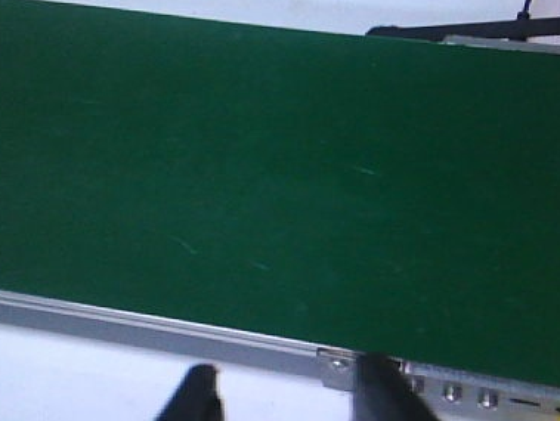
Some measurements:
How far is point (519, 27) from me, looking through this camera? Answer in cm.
That's 34.3 cm.

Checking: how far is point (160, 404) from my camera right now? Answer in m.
I'd say 0.352 m.

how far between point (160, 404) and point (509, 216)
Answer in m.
The distance is about 0.185 m.

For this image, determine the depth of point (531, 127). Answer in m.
Point (531, 127) sits about 0.315 m away.

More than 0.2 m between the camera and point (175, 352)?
Yes

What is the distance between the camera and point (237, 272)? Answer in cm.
That's 30.0 cm.

